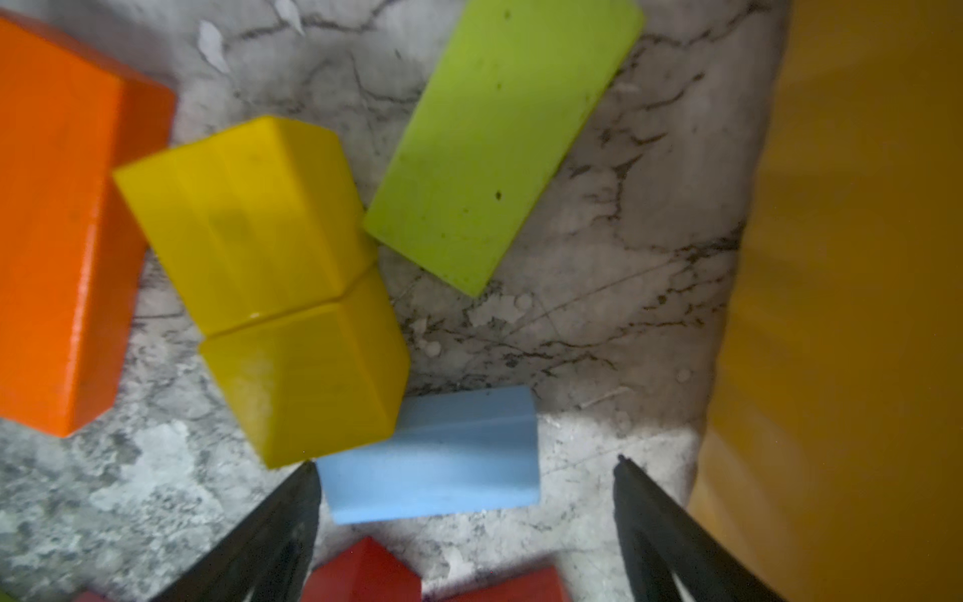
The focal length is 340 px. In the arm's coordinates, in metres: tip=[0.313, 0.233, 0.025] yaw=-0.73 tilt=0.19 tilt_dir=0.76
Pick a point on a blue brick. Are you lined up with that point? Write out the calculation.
Blue brick: pixel (433, 458)
Where the gripper would land: (471, 484)
Offset right in the image ~ -0.011 m
Offset up in the image ~ 0.009 m
Image right, in the arm's axes = (cos(yaw), sin(yaw)) = (cos(-0.73), sin(-0.73)) = (0.745, -0.667)
Image up, in the arm's axes = (-sin(yaw), cos(yaw)) = (0.667, 0.745)
Move = offset right * image right + offset up * image up = -0.011 * (0.745, -0.667) + 0.009 * (0.667, 0.745) = (-0.002, 0.014) m
Target = tip + move = (0.313, 0.233) + (-0.002, 0.014) = (0.311, 0.247) m
Distance to move = sqrt((-0.002)**2 + 0.014**2) = 0.014 m
Lined up (within 0.02 m)? 0.014 < 0.02, so yes
